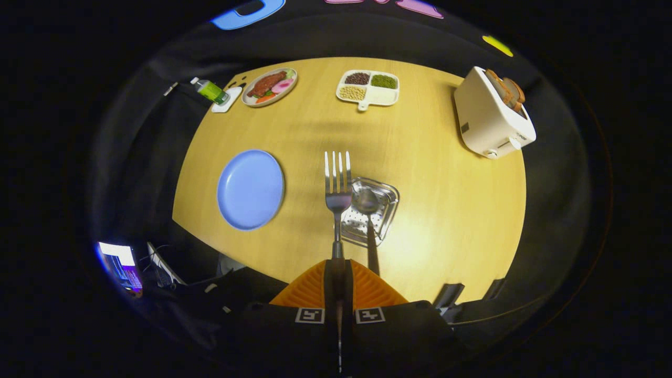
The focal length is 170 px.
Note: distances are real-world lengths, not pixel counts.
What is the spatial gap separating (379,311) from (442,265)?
0.301 meters

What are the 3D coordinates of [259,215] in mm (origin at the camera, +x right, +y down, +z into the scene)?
(-189, 52, 367)

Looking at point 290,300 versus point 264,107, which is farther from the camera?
point 264,107

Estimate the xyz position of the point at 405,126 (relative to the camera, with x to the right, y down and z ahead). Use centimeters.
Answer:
(14.3, -17.7, 33.7)

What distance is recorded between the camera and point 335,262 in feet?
0.417

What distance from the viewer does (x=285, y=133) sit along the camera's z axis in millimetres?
398

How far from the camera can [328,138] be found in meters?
0.371

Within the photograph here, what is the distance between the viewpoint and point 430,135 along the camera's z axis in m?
0.322

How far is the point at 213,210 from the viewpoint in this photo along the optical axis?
1.331 ft

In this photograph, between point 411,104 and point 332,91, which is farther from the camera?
point 332,91

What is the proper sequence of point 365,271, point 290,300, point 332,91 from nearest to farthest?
point 290,300
point 365,271
point 332,91

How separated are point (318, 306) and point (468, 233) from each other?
342mm

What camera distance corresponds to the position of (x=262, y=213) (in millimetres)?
365

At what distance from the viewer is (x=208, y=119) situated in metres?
0.490

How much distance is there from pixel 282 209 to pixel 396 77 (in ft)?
1.641

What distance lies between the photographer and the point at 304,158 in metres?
0.375

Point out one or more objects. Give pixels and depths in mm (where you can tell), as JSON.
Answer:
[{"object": "square wire cutlery holder", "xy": [387, 202]}, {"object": "steel fork", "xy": [337, 189]}, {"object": "lit screen", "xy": [121, 265]}, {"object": "wooden worktop", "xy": [446, 210], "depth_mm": 293}, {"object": "white toaster", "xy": [491, 123]}]

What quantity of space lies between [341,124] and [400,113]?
0.144 m
